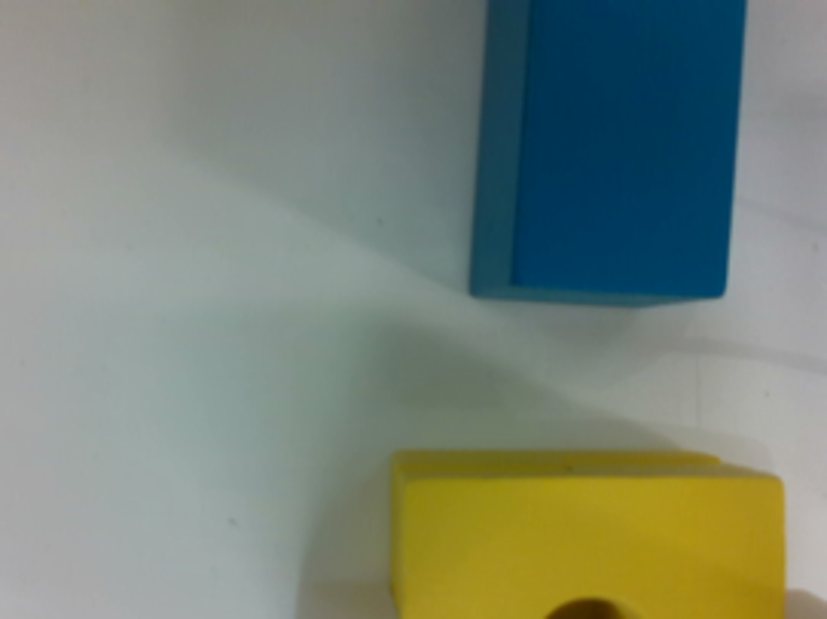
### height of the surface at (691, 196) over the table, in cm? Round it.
3 cm.

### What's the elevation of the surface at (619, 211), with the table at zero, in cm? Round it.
3 cm.

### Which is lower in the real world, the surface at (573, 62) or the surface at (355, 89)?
The surface at (355, 89).

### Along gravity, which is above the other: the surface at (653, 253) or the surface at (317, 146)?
The surface at (653, 253).

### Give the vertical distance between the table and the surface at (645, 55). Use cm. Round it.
3 cm.

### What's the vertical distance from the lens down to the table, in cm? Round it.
15 cm.

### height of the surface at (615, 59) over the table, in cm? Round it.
3 cm.

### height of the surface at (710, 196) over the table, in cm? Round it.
3 cm.

